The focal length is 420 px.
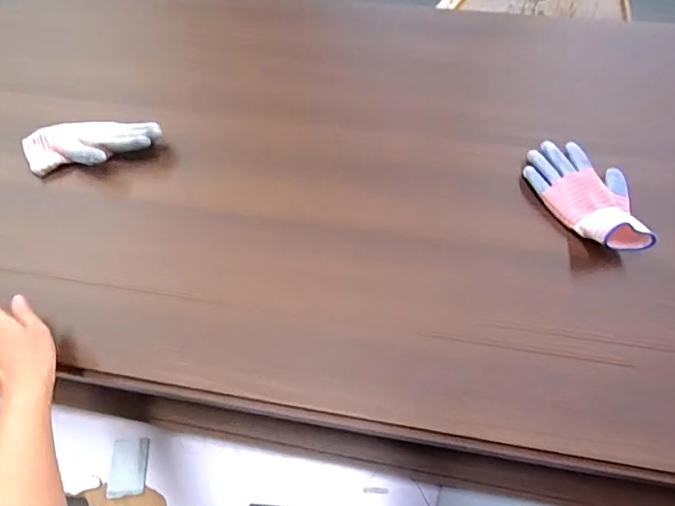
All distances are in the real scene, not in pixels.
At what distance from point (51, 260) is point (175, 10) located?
0.495m

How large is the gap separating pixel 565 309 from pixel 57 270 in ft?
2.167

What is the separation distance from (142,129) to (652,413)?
0.751 metres

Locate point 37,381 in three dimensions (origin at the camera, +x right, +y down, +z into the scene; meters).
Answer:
(-0.299, 0.130, 0.405)

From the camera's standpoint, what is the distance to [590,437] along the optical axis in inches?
17.56

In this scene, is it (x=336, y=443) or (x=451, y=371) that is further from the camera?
(x=336, y=443)

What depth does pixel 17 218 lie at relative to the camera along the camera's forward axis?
601 millimetres

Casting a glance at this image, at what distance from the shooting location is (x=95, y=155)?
60.8 centimetres

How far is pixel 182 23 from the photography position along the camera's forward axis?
30.78 inches

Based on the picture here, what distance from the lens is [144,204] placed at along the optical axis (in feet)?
2.052

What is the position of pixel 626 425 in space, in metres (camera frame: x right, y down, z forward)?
(0.320, 0.193, 0.451)

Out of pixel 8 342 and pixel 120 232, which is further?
pixel 120 232

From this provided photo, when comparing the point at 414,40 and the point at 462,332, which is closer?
the point at 462,332

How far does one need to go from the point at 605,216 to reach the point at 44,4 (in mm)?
986

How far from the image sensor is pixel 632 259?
20.53 inches

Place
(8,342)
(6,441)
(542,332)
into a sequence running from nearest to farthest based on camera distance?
(6,441), (8,342), (542,332)

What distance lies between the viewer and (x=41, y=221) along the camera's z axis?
0.604 m

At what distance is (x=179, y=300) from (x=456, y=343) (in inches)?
14.48

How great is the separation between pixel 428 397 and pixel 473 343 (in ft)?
0.276

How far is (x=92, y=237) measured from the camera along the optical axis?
602 mm

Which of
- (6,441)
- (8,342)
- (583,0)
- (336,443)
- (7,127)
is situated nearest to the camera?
(6,441)

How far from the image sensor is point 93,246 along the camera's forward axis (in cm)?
59.4

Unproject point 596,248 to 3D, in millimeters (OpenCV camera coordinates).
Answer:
(327, -2, 536)
